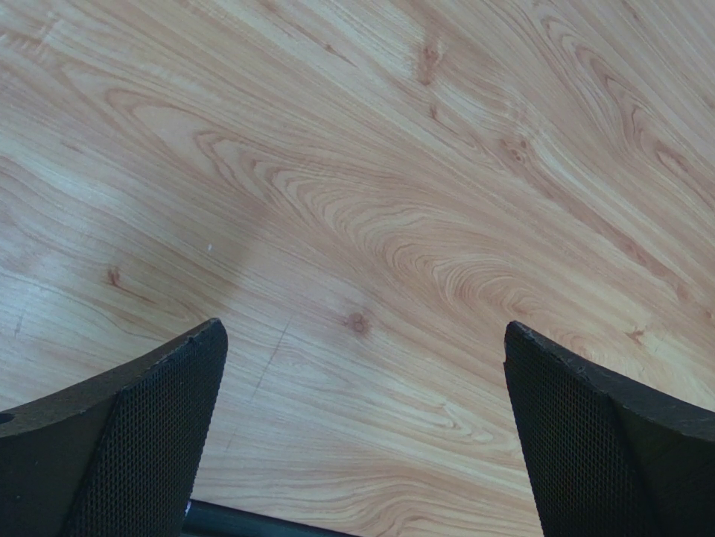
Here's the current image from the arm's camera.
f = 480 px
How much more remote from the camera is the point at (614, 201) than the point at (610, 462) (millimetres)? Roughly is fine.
303

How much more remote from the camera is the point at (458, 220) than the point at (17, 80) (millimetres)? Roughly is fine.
106

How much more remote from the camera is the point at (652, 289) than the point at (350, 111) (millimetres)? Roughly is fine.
128

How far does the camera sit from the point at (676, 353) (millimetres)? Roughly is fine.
426

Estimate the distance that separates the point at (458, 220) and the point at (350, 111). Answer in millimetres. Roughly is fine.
98

